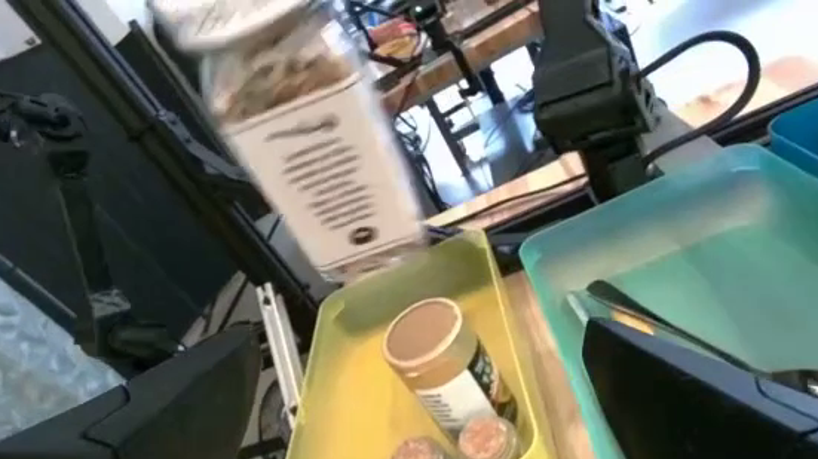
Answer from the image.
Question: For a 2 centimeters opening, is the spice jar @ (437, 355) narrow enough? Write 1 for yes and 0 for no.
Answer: 0

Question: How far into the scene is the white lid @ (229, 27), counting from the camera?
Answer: Around 11.9 centimeters.

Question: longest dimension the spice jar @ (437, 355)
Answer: It's 8.3 centimeters long.

